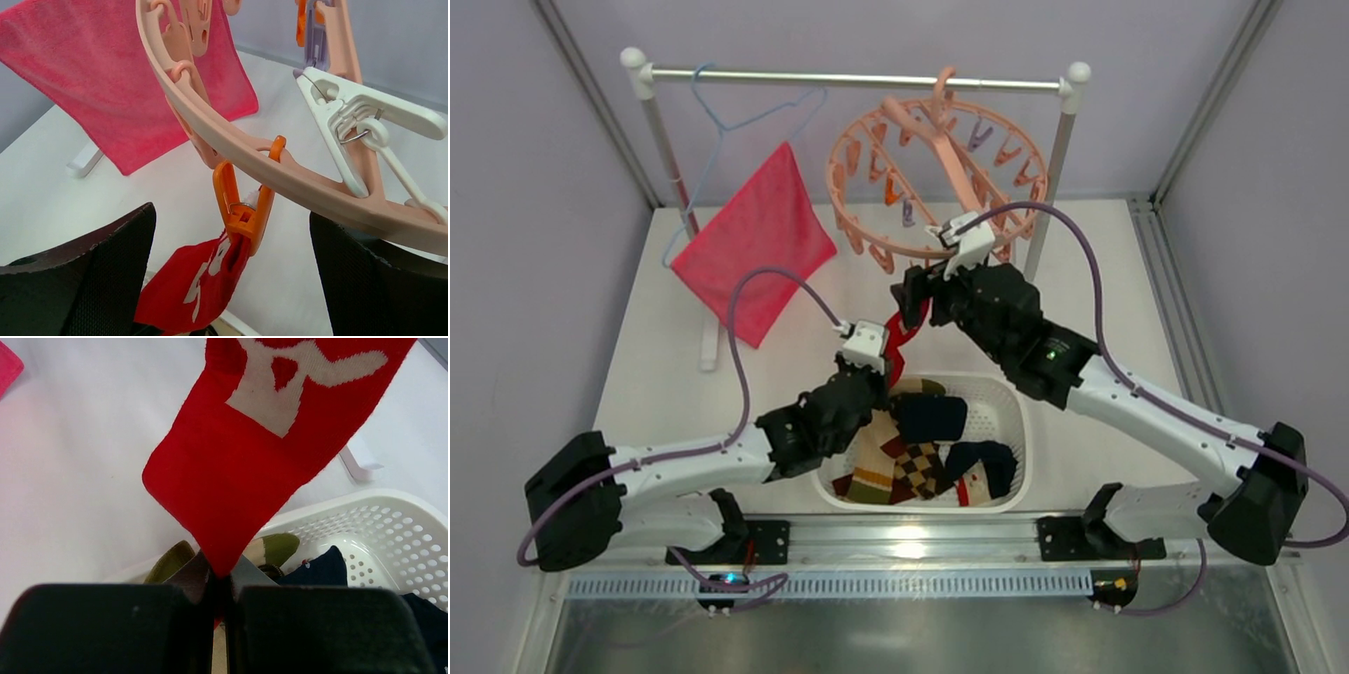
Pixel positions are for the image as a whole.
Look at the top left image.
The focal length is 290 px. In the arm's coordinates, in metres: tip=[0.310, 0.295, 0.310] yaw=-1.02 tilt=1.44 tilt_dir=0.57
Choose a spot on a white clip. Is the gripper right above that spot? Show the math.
White clip: at (360, 110)
Going straight down, the gripper lands at: (232, 213)
Offset right in the image: about 0.054 m
Offset up in the image: about 0.010 m
Image right, in the arm's axes = (cos(yaw), sin(yaw)) = (cos(-1.02), sin(-1.02)) = (0.523, -0.852)
Image up, in the arm's axes = (-sin(yaw), cos(yaw)) = (0.852, 0.523)
Move = offset right * image right + offset up * image up = 0.054 * (0.523, -0.852) + 0.010 * (0.852, 0.523) = (0.037, -0.041) m
New position = tip + move = (0.310, 0.295) + (0.037, -0.041) = (0.347, 0.254) m
Distance to move = sqrt(0.037^2 + (-0.041)^2) = 0.055 m
Lined up (within 0.02 m)? 0.055 >= 0.02, so no
